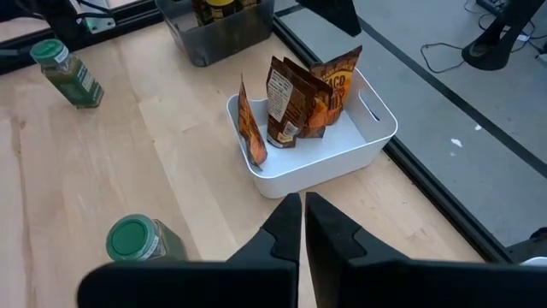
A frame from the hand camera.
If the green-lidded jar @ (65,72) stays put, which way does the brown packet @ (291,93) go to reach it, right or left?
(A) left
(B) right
A
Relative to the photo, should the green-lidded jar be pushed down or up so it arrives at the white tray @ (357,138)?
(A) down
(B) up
A
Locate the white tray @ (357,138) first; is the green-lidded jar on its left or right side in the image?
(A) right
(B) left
B
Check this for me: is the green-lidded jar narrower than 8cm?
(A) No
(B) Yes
B
